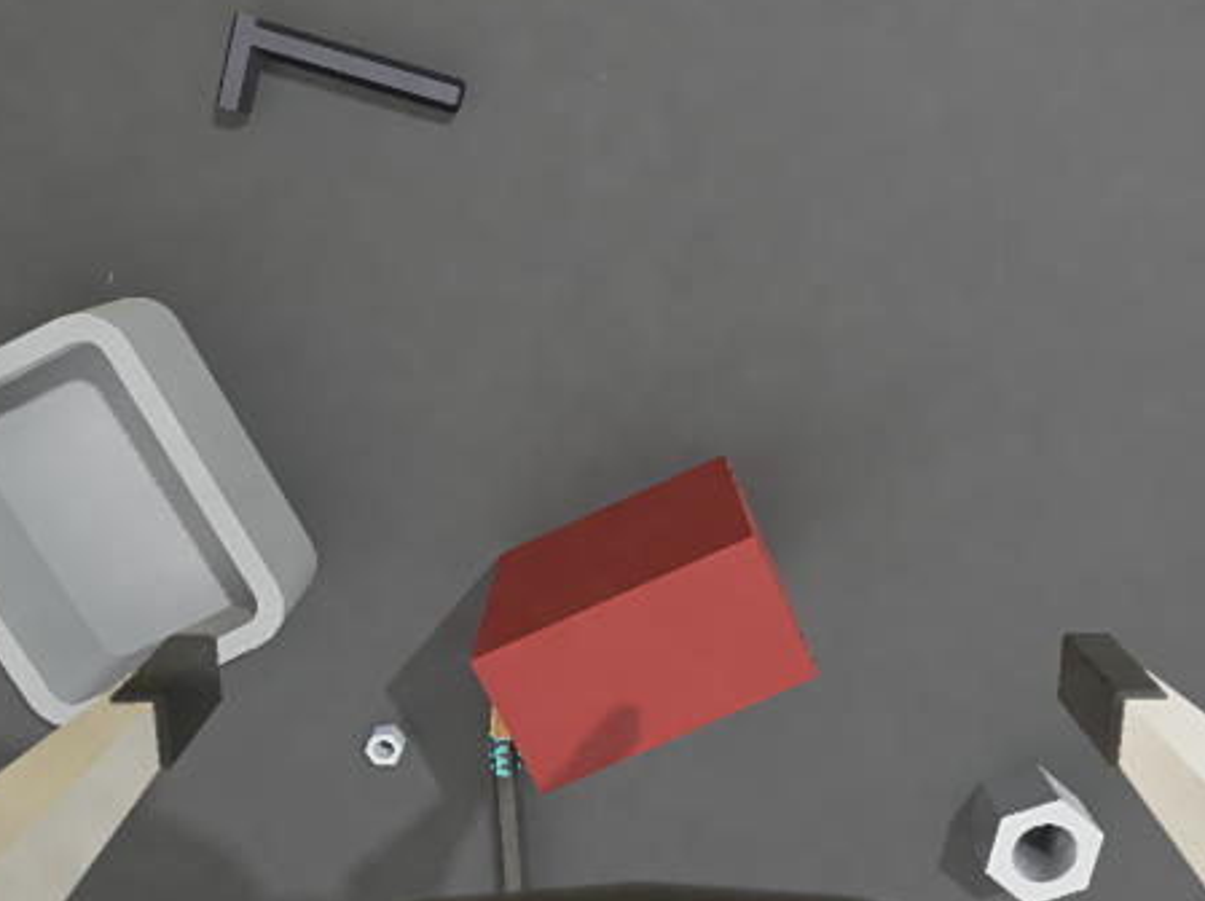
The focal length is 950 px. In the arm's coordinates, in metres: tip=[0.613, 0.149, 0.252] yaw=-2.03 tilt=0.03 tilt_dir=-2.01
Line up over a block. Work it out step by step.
Block: at (637, 626)
Where the gripper would land: (626, 376)
Gap right in the picture ≈ 0.002 m
Gap up in the picture ≈ -0.046 m
Picture right, in the arm's axes = (cos(yaw), sin(yaw)) = (cos(-2.03), sin(-2.03)) = (-0.443, -0.896)
Picture up, in the arm's axes = (-sin(yaw), cos(yaw)) = (0.896, -0.443)
Move = gap right · picture right + gap up · picture up = 0.002 · (-0.443, -0.896) + (-0.046) · (0.896, -0.443) = (-0.042, 0.019) m
Goal = tip + move = (0.613, 0.149) + (-0.042, 0.019) = (0.571, 0.168) m
Length of the move = √((-0.042)² + 0.019²) = 0.046 m
Lined up to begin with (within 0.02 m)? 0.046 ≥ 0.02, so no
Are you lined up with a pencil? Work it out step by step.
Pencil: at (508, 808)
Where the gripper would land: (626, 376)
Gap right in the picture ≈ -0.036 m
Gap up in the picture ≈ -0.133 m
Picture right, in the arm's axes = (cos(yaw), sin(yaw)) = (cos(-2.03), sin(-2.03)) = (-0.443, -0.896)
Picture up, in the arm's axes = (-sin(yaw), cos(yaw)) = (0.896, -0.443)
Move = gap right · picture right + gap up · picture up = -0.036 · (-0.443, -0.896) + (-0.133) · (0.896, -0.443) = (-0.103, 0.091) m
Goal = tip + move = (0.613, 0.149) + (-0.103, 0.091) = (0.510, 0.240) m
Length of the move = √((-0.103)² + 0.091²) = 0.137 m
Lined up (within 0.02 m)? 0.137 ≥ 0.02, so no
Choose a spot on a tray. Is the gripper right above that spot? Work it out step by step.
Tray: at (92, 502)
Where the gripper would land: (626, 376)
Gap right in the picture ≈ -0.152 m
Gap up in the picture ≈ -0.035 m
Picture right, in the arm's axes = (cos(yaw), sin(yaw)) = (cos(-2.03), sin(-2.03)) = (-0.443, -0.896)
Picture up, in the arm's axes = (-sin(yaw), cos(yaw)) = (0.896, -0.443)
Move = gap right · picture right + gap up · picture up = -0.152 · (-0.443, -0.896) + (-0.035) · (0.896, -0.443) = (0.036, 0.152) m
Goal = tip + move = (0.613, 0.149) + (0.036, 0.152) = (0.649, 0.301) m
Length of the move = √(0.036² + 0.152²) = 0.156 m
Lined up (within 0.02 m)? 0.156 ≥ 0.02, so no
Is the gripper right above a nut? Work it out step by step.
Nut: at (379, 752)
Where the gripper would land: (626, 376)
Gap right in the picture ≈ -0.075 m
Gap up in the picture ≈ -0.116 m
Picture right, in the arm's axes = (cos(yaw), sin(yaw)) = (cos(-2.03), sin(-2.03)) = (-0.443, -0.896)
Picture up, in the arm's axes = (-sin(yaw), cos(yaw)) = (0.896, -0.443)
Move = gap right · picture right + gap up · picture up = -0.075 · (-0.443, -0.896) + (-0.116) · (0.896, -0.443) = (-0.071, 0.119) m
Goal = tip + move = (0.613, 0.149) + (-0.071, 0.119) = (0.542, 0.268) m
Length of the move = √((-0.071)² + 0.119²) = 0.139 m
Lined up (within 0.02 m)? 0.139 ≥ 0.02, so no
